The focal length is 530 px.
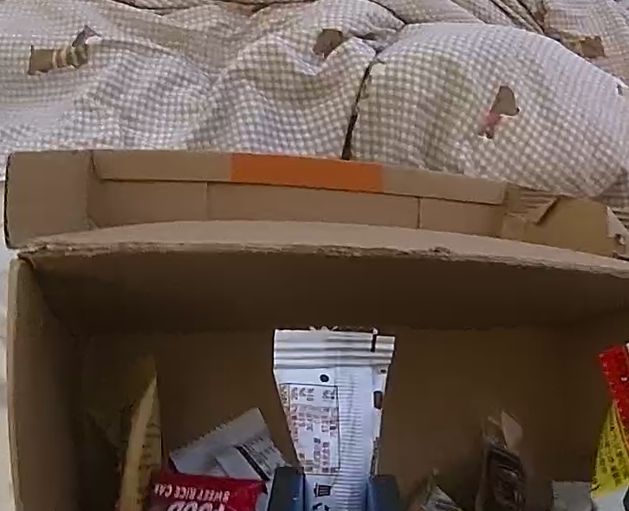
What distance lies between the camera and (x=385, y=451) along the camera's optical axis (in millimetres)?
239

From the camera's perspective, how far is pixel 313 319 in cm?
22.7

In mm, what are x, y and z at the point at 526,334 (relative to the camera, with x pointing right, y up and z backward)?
(122, -42, -287)

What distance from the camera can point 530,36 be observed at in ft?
1.392

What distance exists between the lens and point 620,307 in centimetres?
24.7

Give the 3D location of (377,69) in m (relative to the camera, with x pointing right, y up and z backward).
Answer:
(0.050, 0.156, -0.424)

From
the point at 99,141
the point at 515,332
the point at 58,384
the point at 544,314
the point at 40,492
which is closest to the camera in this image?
the point at 40,492

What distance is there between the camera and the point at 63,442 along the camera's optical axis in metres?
0.161

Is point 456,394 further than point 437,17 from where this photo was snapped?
No

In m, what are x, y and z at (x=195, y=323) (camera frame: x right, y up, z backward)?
(-0.050, -0.027, -0.218)

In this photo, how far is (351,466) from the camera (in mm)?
116

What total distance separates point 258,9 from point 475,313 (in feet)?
1.349

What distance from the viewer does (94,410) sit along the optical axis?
0.209 metres

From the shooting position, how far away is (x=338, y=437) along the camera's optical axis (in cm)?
11.8

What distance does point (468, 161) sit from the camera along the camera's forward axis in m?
0.403

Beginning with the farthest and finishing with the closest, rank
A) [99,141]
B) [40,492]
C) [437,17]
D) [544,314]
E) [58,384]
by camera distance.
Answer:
1. [437,17]
2. [99,141]
3. [544,314]
4. [58,384]
5. [40,492]

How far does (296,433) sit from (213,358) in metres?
0.122

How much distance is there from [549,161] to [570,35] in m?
0.258

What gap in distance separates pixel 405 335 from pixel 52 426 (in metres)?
0.173

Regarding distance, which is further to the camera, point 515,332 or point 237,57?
point 237,57

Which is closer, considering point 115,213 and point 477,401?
point 477,401

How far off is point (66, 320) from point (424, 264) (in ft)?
0.426

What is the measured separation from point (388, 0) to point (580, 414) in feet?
1.394
